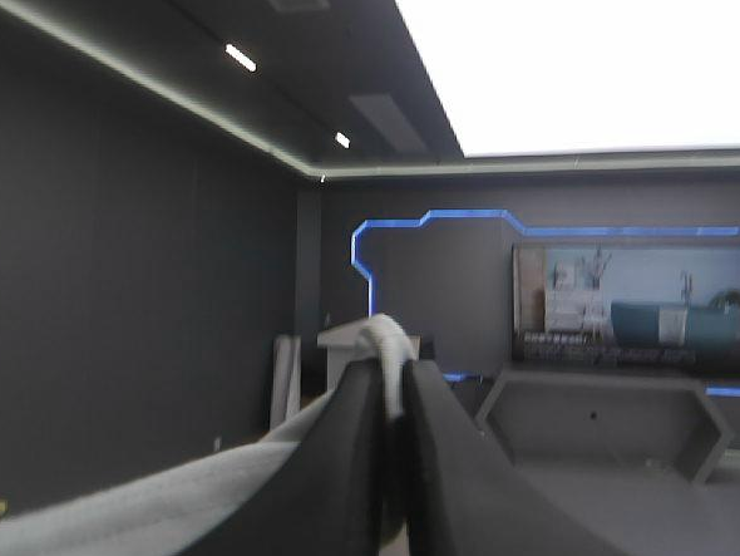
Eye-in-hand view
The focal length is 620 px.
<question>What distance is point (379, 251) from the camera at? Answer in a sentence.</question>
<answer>Point (379, 251) sits about 305 centimeters away.</answer>
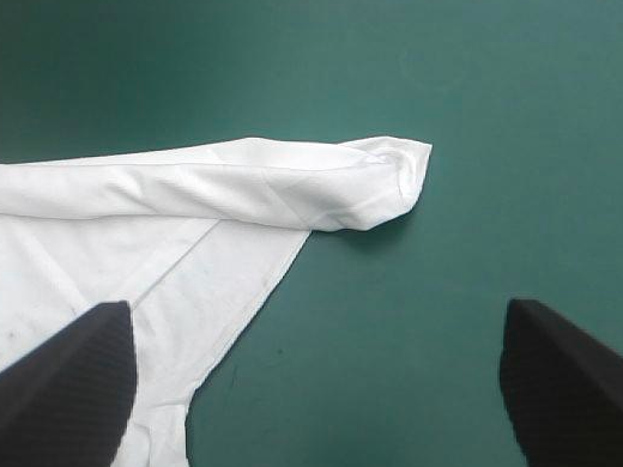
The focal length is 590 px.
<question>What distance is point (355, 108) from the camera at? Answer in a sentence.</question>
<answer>Point (355, 108) sits about 52 centimeters away.</answer>
